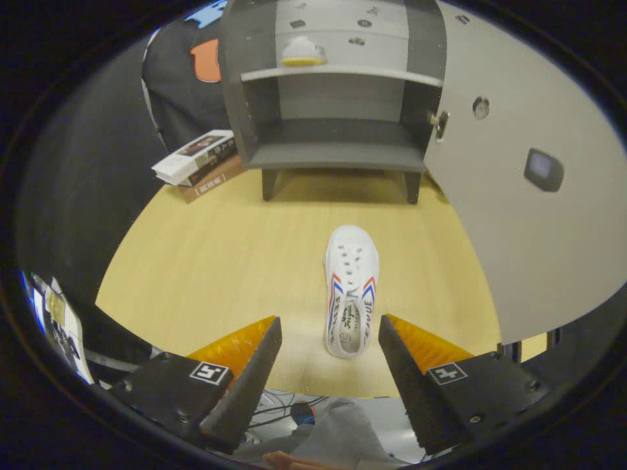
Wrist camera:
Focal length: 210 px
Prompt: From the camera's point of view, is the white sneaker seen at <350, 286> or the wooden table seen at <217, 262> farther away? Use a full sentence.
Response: Between the wooden table seen at <217, 262> and the white sneaker seen at <350, 286>, the more distant from the lens is the wooden table.

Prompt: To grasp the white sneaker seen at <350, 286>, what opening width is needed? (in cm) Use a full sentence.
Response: The width of the white sneaker seen at <350, 286> is 7 cm.

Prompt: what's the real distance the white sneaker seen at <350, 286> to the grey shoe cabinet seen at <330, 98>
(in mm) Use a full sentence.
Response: Taking depth into account, the white sneaker seen at <350, 286> and the grey shoe cabinet seen at <330, 98> are 585 mm apart.

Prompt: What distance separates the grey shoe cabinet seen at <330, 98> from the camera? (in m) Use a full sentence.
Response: The distance from the camera to the grey shoe cabinet seen at <330, 98> is 0.49 m.

